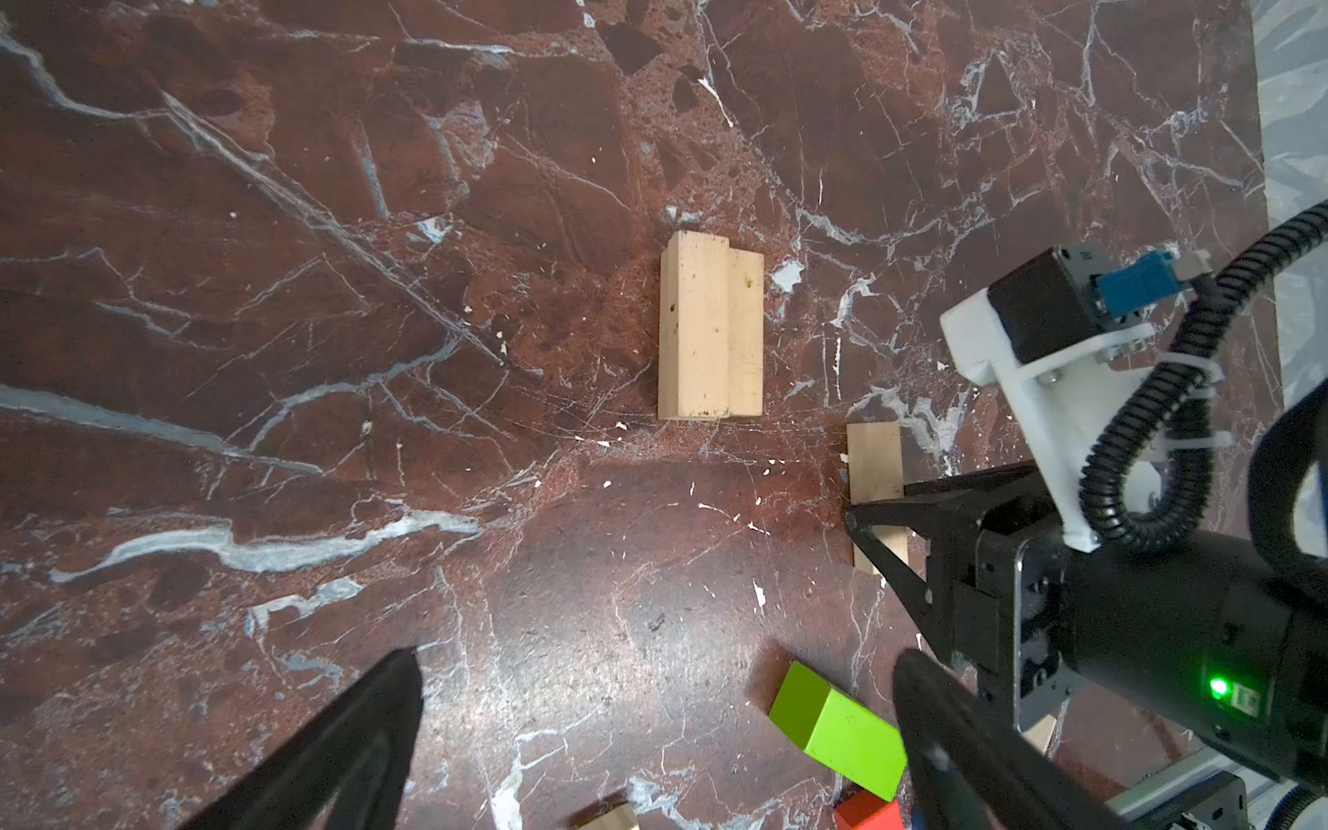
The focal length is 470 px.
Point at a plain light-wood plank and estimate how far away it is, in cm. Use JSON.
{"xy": [744, 261], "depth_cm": 22.7}
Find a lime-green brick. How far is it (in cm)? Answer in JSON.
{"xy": [818, 716], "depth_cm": 21.5}
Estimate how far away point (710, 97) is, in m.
0.241
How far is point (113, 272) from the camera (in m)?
0.158
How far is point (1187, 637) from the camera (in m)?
0.130
